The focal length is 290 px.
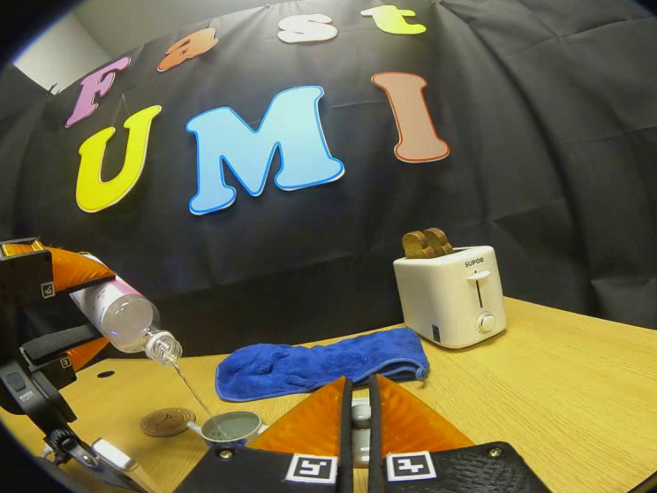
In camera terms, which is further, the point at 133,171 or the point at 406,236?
the point at 133,171

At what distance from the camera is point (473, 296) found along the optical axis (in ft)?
1.203

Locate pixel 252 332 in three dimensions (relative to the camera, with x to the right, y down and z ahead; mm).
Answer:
(-180, 222, 612)

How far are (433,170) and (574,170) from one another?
35.8 cm

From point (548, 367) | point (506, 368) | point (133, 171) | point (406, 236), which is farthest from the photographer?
point (133, 171)

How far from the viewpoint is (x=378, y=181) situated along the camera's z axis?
633 mm

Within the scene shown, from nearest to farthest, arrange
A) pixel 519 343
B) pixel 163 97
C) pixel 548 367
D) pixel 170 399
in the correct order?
pixel 548 367
pixel 519 343
pixel 170 399
pixel 163 97

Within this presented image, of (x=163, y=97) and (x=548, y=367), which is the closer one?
(x=548, y=367)

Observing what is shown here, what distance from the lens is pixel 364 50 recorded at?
68.2 centimetres

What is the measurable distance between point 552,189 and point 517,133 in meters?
0.188

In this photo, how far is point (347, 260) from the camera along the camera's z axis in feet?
2.041

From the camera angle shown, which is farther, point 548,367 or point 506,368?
point 506,368

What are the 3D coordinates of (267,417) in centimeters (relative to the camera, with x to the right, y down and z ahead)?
(-8.4, 24.0, 28.9)

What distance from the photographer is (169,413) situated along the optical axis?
0.273 metres

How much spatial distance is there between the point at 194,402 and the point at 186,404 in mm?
15

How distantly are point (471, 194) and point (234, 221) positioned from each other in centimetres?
58.1

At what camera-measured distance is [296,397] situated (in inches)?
13.44

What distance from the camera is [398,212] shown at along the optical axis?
2.083ft

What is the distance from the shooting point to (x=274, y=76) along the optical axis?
2.190 ft

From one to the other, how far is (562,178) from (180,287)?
0.942m

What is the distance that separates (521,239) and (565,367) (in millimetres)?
459

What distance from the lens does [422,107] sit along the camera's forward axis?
2.166 feet

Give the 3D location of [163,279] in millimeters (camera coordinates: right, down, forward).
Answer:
(-403, 86, 603)
